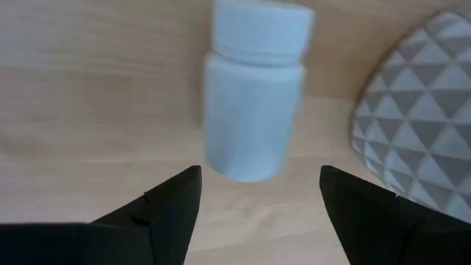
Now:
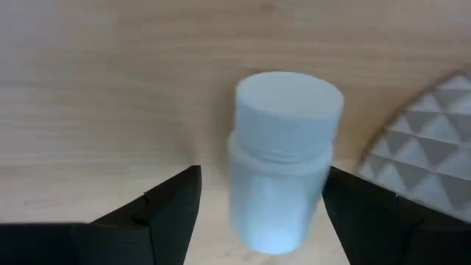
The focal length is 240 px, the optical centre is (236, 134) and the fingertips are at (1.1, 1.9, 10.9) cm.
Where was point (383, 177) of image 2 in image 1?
[381, 109]
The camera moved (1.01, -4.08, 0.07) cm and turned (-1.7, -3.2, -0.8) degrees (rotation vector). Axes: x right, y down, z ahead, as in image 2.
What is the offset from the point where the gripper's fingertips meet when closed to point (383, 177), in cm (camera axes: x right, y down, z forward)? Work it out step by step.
Same point in image 1: (381, 109)
Lens distortion: small
With the camera's turn undone = (381, 109) rotated by (1.7, 3.2, 0.8) degrees = (401, 103)
Parallax in y = 103 − 177 = -74 px
Pixels from centre = 103 − 134 = -31 px
Depth = (focal length × move down − pixels from centre × move ahead) ÷ parallax = (240 × (-4.08) − (-31) × 0.07) ÷ (-74) = (-979.2 − (-2.17)) ÷ (-74) = -977.03 ÷ (-74) = 13.2 cm
Right of the camera = (x − centre x) × depth ÷ focal length = (383 − 236) × 13.2 ÷ 240 = 8.1 cm
Down from the camera = (y − centre y) × depth ÷ focal length = (177 − 134) × 13.2 ÷ 240 = 2.4 cm
From the fingertips = (right, down, depth) − fingertips = (8.1, 2.4, 13.2) − (1.1, 1.9, 10.9) = (7.0, 0.5, 2.3) cm
If I closed now, would that point be between the fingertips? no
